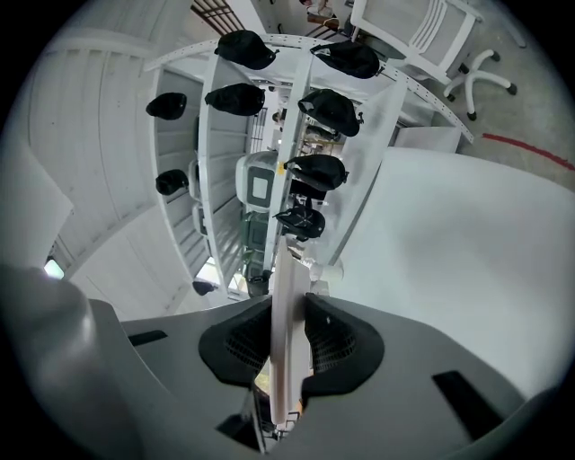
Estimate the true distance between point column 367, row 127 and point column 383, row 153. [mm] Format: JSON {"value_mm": 272}
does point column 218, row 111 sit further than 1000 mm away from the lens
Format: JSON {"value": false}
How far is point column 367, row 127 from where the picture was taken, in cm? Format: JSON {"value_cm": 59.5}
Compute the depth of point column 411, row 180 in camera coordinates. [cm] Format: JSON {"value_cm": 26.6}
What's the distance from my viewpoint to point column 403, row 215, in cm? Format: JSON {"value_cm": 28.1}
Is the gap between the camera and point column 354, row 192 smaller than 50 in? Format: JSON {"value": true}
